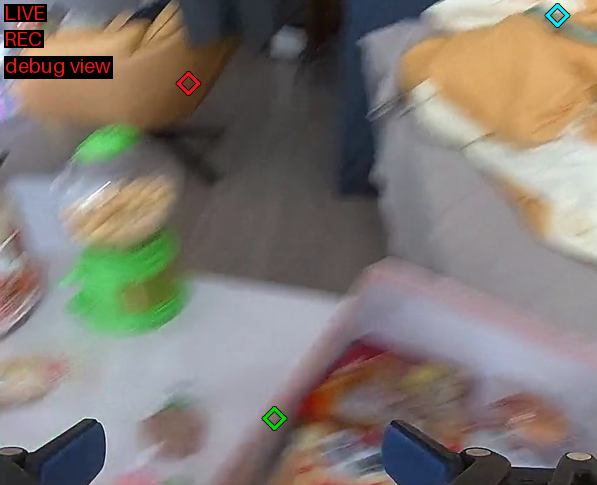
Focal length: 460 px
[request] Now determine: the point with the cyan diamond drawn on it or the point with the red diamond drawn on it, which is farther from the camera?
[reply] The point with the red diamond drawn on it.
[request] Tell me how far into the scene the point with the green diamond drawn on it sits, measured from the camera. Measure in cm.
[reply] 22.2 cm.
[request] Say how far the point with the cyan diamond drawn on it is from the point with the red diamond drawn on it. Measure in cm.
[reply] 111.4 cm.
